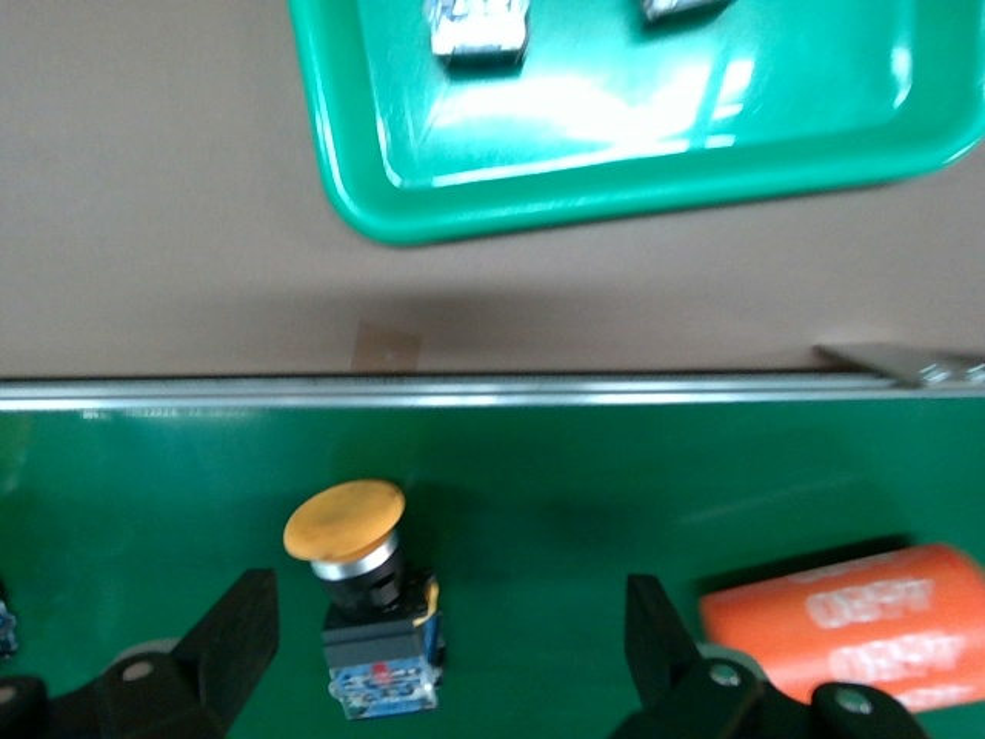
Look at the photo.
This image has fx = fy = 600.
Operator: Hey, is the orange cylinder at (847,622) within 53 millimeters of your fingertips right now?
Robot: No.
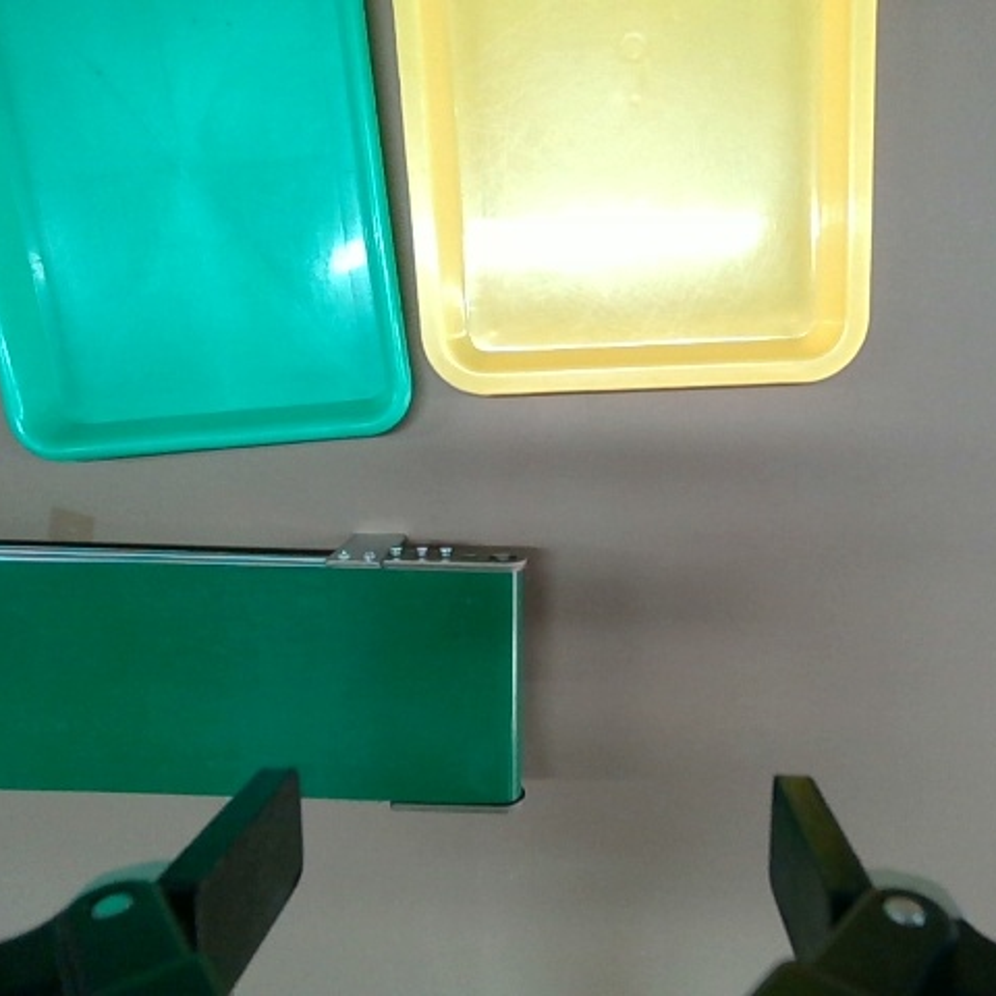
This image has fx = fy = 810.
Operator: Hey, is the yellow tray at (631,210) within 540 millimeters of your fingertips right now?
Robot: Yes.
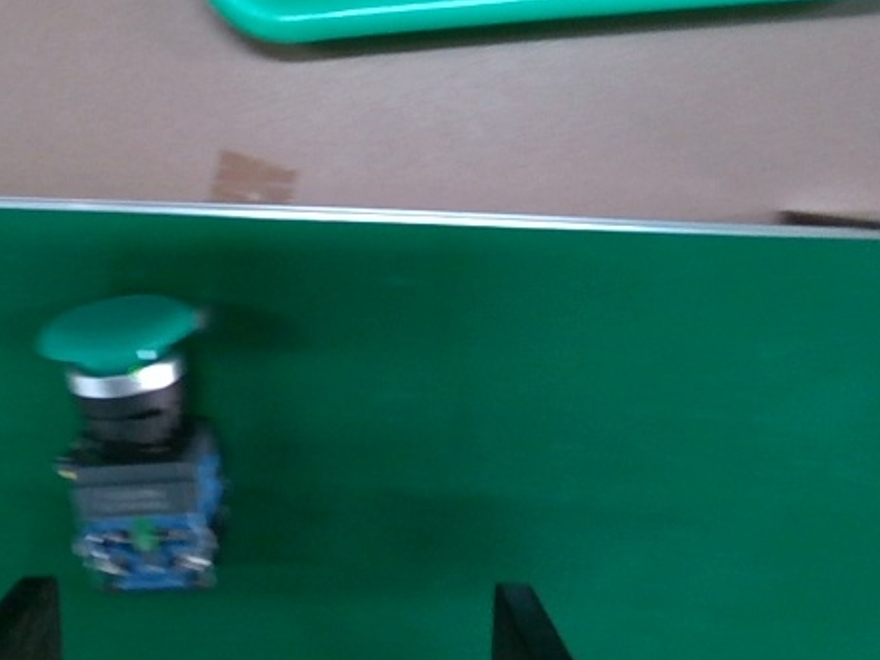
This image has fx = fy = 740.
Operator: Hey, is the green-capped button at (140,444) within 21 millimeters of your fingertips right now?
Robot: No.
